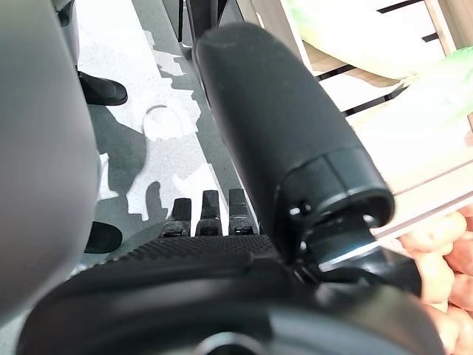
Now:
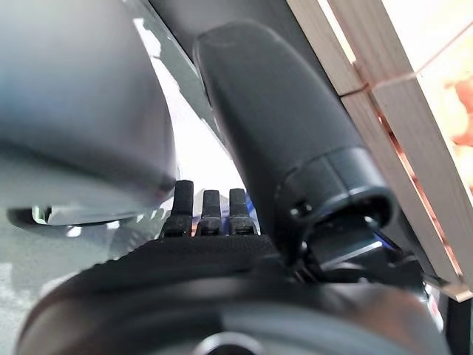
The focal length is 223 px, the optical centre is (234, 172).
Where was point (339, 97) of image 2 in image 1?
hidden
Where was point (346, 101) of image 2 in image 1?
hidden
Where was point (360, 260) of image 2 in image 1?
on the gripper
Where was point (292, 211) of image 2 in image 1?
on the gripper
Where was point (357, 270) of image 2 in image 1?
on the gripper
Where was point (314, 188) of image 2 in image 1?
on the gripper
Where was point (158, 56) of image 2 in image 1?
[193, 123]
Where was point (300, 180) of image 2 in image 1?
on the gripper
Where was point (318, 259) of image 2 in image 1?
on the gripper
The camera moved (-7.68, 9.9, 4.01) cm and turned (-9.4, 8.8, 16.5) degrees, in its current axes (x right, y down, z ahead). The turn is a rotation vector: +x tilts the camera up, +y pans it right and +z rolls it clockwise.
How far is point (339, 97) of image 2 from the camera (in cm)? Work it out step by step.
Match in image 1: hidden, so can't triangulate
Estimated depth ≈ 35.5 cm
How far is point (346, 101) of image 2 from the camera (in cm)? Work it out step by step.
Match in image 1: hidden, so can't triangulate
Estimated depth ≈ 34.9 cm
